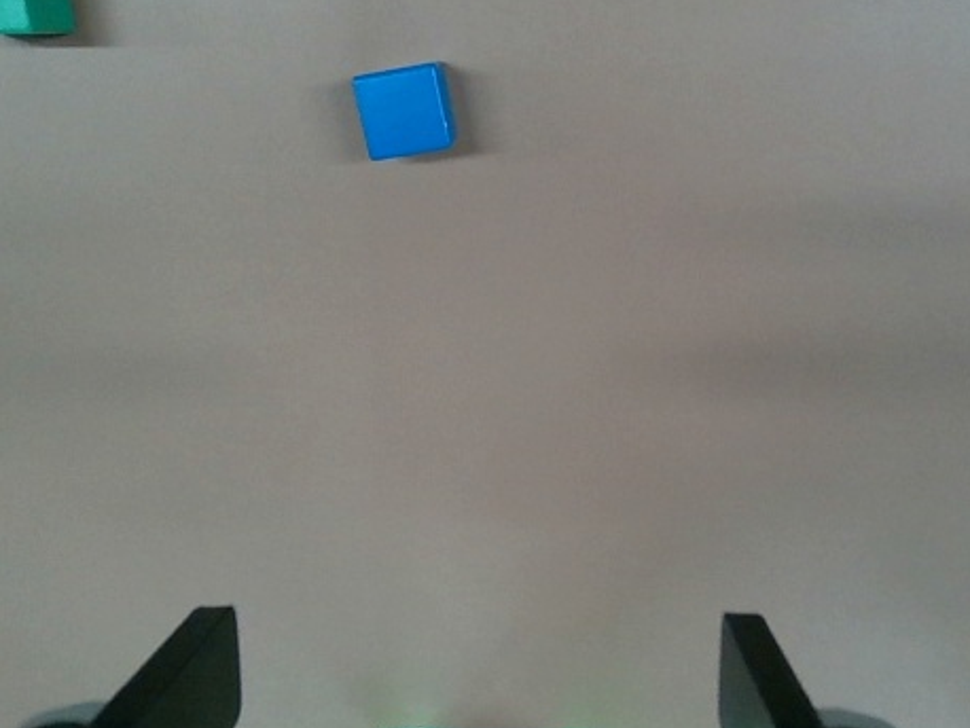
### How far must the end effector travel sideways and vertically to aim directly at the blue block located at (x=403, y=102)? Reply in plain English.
In the plane normal to the approach direction, the tool must move to align with the blue block located at (x=403, y=102) by 68 mm to the left and 157 mm up.

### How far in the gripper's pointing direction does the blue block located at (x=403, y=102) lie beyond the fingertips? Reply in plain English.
The forward distance from the fingertips along the approach axis to the blue block located at (x=403, y=102) is 336 mm.

